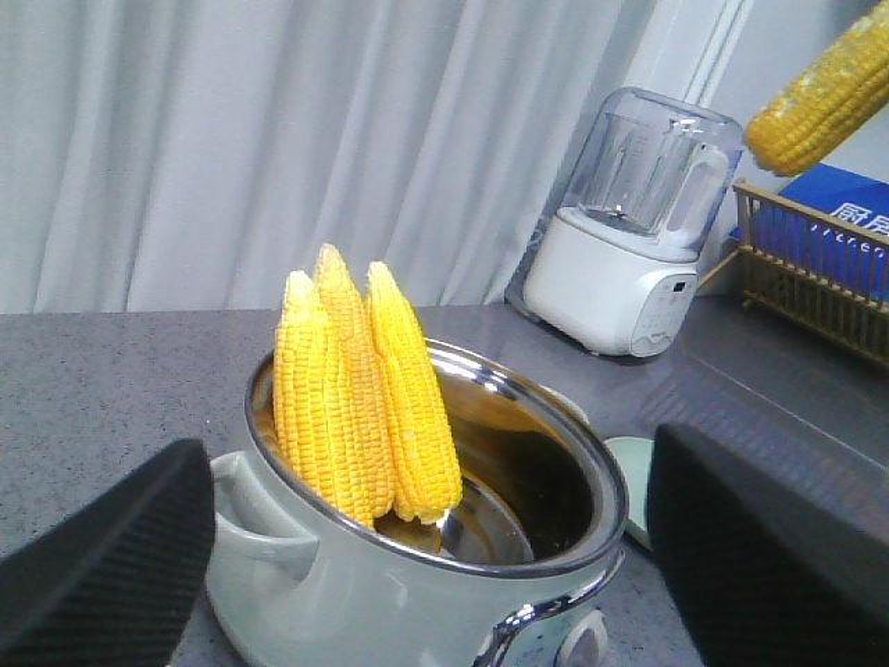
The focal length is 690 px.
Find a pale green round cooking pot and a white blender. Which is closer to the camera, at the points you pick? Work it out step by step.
Pale green round cooking pot: pixel (310, 587), depth ≈ 32.2 cm
White blender: pixel (613, 277), depth ≈ 93.1 cm
Depths: 32.2 < 93.1
Closer to the camera: pale green round cooking pot
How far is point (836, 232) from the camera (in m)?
1.266
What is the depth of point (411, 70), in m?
0.786
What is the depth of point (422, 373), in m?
0.463
